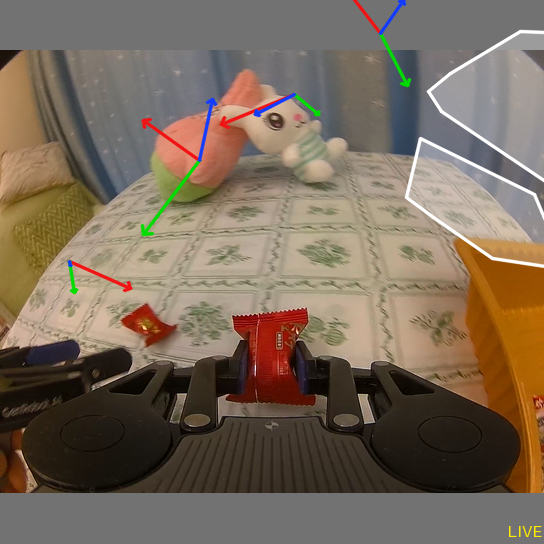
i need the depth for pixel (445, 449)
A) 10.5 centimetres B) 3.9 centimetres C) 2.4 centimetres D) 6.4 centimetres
B
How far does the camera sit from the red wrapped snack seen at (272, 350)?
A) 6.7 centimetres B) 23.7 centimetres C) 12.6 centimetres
C
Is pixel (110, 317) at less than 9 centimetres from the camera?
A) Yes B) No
B
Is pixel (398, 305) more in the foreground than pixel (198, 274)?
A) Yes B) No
A
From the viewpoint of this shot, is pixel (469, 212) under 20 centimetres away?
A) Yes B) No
B
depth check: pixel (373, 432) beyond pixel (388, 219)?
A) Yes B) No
B
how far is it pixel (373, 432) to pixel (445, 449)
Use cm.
1.9 centimetres.
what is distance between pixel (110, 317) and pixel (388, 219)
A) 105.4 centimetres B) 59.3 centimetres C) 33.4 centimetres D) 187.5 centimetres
C
